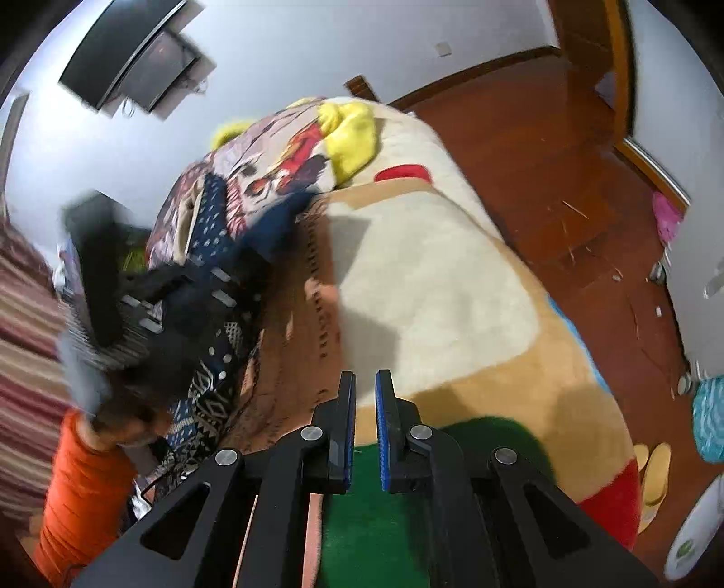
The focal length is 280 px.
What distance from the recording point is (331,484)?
6.3 centimetres

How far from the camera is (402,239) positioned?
0.22 m

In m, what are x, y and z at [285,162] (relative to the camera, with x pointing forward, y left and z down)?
(0.420, 0.136, -0.243)

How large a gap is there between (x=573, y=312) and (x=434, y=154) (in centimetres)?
55.1

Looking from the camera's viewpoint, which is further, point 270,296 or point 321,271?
point 270,296

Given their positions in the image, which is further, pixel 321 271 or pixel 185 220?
pixel 185 220

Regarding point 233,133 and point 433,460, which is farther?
point 233,133

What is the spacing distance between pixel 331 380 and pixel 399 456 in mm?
120

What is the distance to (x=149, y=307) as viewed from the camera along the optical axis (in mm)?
123

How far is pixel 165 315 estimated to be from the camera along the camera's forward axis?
12.6 cm

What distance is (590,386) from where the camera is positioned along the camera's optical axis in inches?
5.07

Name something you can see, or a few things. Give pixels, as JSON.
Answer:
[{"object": "wall-mounted television", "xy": [122, 49]}, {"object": "orange sleeve", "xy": [82, 488]}]

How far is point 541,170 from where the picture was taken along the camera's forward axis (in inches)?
30.53

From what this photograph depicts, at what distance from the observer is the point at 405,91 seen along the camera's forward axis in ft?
4.05

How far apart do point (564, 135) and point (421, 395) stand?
1245mm

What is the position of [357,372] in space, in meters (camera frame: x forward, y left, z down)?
(0.182, 0.005, 0.046)

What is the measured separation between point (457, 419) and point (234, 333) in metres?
0.22

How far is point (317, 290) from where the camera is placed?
0.749 ft
